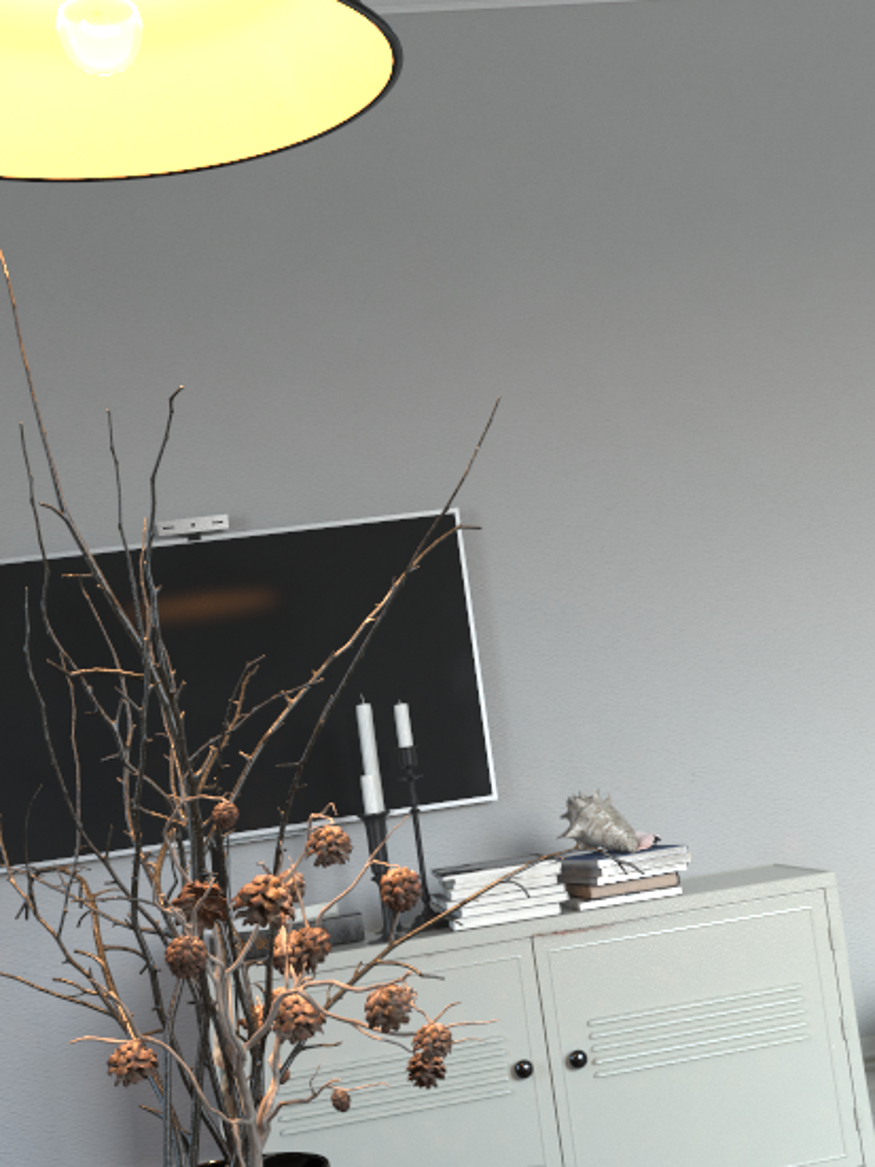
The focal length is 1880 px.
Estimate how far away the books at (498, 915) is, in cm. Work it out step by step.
Edges: (450, 919), (560, 902)
Actual size ≈ 20.8 cm
Size in the image = √((560 − 450)² + (919 − 902)²) = 111 px
Distance from the camera = focal length × actual size / size in the image = 1880 × 20.8 / 111 = 352.3 cm
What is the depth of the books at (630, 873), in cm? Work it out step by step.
Edges: (560, 874), (684, 868)
Actual size ≈ 23.6 cm
Size in the image = √((684 − 560)² + (874 − 868)²) = 124 px
Distance from the camera = focal length × actual size / size in the image = 1880 × 23.6 / 124 = 357.8 cm
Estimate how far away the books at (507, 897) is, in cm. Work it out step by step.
Edges: (436, 899), (563, 899)
Actual size ≈ 23.8 cm
Size in the image = 563 − 436 = 127 px
Distance from the camera = focal length × actual size / size in the image = 1880 × 23.8 / 127 = 352.3 cm
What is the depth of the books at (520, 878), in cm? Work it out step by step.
Edges: (442, 885), (559, 871)
Actual size ≈ 22.2 cm
Size in the image = √((559 − 442)² + (885 − 871)²) = 118 px
Distance from the camera = focal length × actual size / size in the image = 1880 × 22.2 / 118 = 353.7 cm
